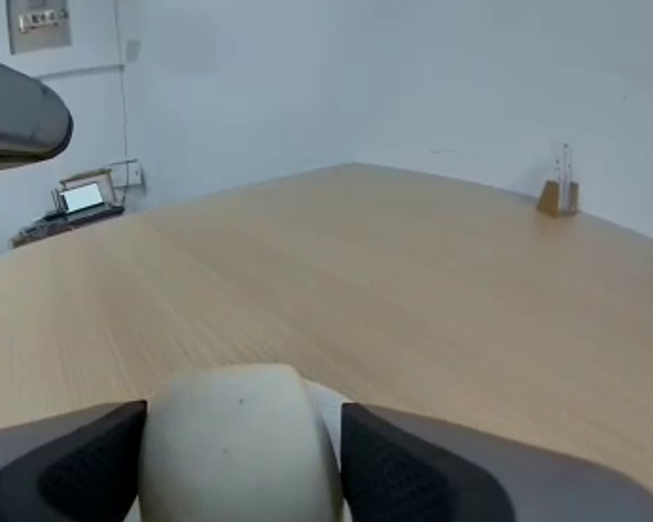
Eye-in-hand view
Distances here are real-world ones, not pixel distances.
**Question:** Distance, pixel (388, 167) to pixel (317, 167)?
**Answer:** 25.8 centimeters.

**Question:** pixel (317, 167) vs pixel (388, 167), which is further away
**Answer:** Pixel (317, 167).

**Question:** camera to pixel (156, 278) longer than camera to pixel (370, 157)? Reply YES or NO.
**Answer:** NO.

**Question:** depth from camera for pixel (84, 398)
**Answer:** 12.1 centimeters.

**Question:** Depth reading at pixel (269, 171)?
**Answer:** 106.9 centimeters.

